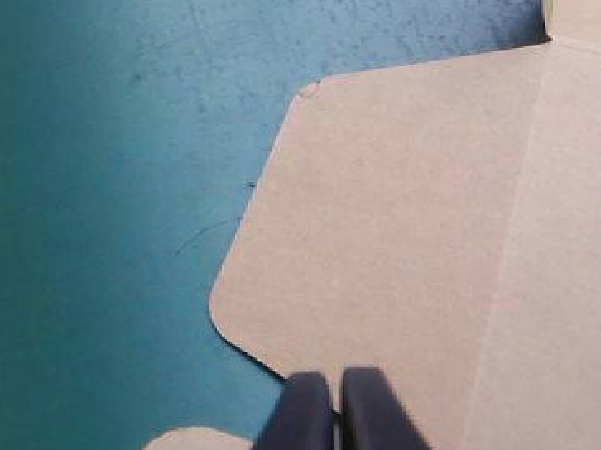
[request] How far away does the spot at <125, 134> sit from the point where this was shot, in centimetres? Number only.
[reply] 34.4
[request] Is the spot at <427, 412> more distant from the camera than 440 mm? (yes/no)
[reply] no
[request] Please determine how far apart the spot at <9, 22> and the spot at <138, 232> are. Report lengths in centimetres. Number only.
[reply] 14.1
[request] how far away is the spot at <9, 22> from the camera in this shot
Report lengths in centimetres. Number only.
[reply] 38.6
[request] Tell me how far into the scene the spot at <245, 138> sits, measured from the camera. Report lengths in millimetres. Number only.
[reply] 343
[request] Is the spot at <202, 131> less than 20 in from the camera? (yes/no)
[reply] yes
